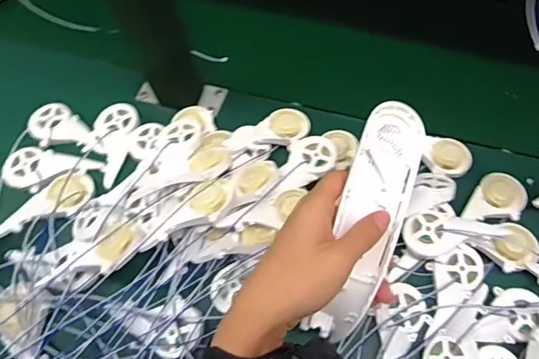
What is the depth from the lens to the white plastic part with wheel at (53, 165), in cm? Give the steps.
Opposite edges: (10, 155), (101, 170)
Real size across the line of sight ≈ 9.5 cm
Size in pixels = √((101 − 10)² + (170 − 155)²) = 92 px
Focal length ≈ 450 px
Depth = focal length × real size / size in pixels = 450 × 9.5 / 92 = 46.5 cm
